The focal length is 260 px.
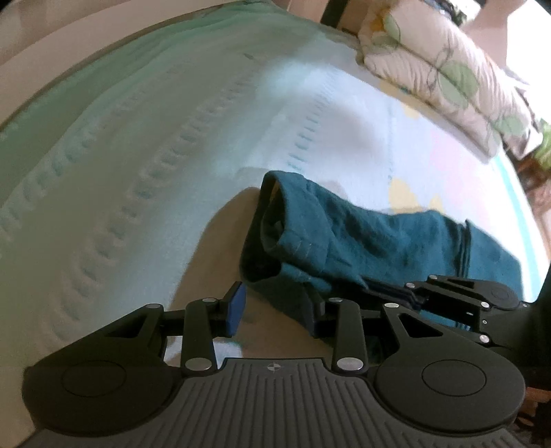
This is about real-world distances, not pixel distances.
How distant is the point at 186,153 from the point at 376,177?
0.264 m

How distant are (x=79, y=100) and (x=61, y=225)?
7.87 inches

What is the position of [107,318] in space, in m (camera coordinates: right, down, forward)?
(-0.137, 0.074, 0.167)

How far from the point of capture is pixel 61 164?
0.677 feet

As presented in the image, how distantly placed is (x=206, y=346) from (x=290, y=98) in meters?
0.405

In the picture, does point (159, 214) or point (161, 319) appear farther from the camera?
point (159, 214)

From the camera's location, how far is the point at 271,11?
2.171 ft

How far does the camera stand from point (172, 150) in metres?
0.265

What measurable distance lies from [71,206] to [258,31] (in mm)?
611

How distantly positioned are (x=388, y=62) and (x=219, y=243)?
2.214 ft

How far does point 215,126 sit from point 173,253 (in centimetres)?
17.6

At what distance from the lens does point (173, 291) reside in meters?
0.198

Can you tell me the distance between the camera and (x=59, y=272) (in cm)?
16.5

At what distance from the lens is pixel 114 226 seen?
0.206 meters

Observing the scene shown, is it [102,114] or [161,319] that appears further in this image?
[102,114]

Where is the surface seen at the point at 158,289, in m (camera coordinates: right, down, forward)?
(-0.098, 0.051, 0.194)

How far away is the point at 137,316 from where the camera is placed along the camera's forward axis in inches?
3.09

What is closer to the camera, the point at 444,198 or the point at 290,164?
the point at 290,164

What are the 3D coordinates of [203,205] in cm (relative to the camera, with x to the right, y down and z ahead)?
(-7.0, -2.3, 24.6)

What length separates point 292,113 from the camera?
1.191 ft

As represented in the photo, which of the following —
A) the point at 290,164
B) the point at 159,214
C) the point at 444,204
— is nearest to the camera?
the point at 159,214

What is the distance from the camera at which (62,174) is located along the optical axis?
204 mm

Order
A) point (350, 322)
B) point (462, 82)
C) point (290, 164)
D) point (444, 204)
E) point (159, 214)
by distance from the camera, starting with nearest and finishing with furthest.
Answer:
1. point (350, 322)
2. point (159, 214)
3. point (290, 164)
4. point (444, 204)
5. point (462, 82)
